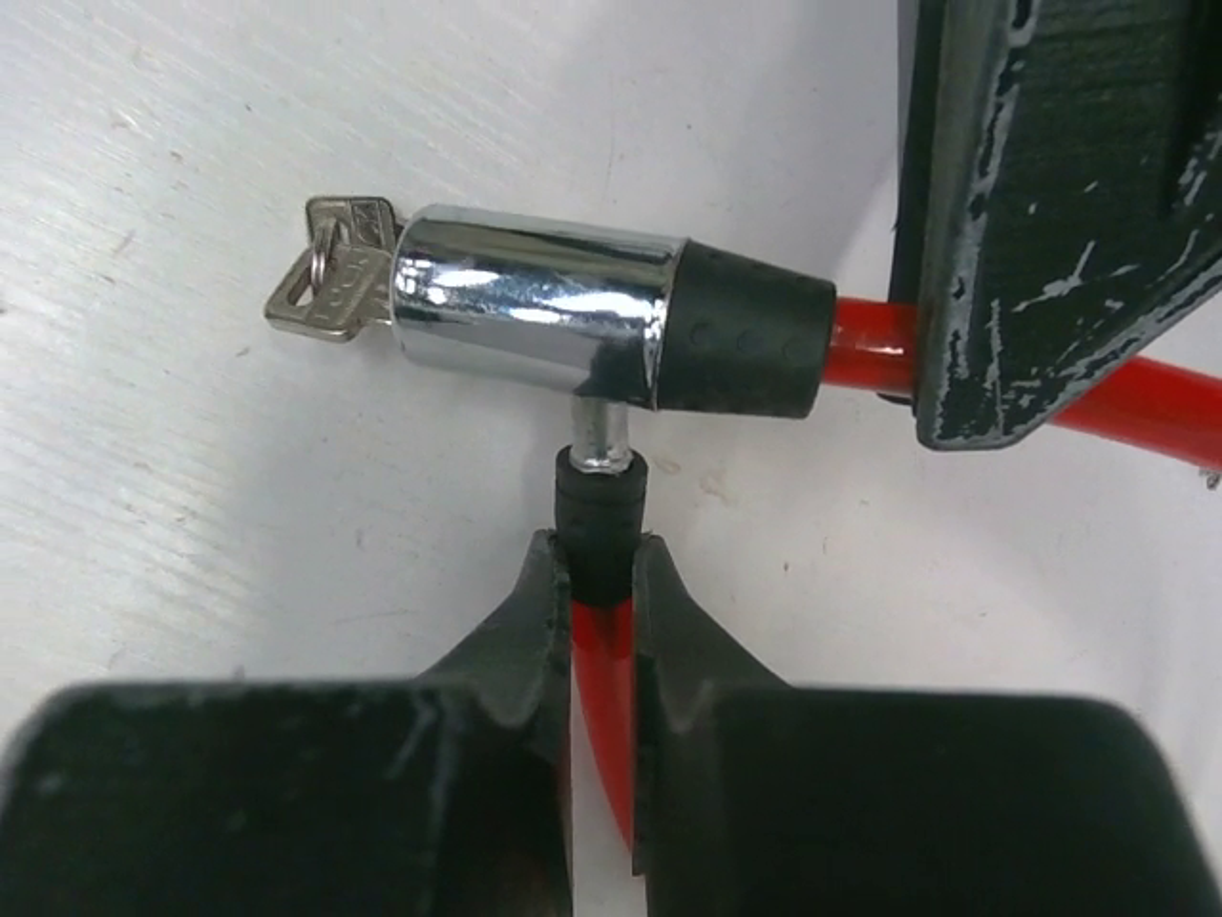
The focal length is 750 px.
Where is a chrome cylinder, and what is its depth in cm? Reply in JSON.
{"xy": [548, 304], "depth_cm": 10.4}
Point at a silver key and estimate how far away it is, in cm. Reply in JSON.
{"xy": [333, 291], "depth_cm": 12.9}
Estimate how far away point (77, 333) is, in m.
0.124
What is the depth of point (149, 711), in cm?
3.4
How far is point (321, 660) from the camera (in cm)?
14.1
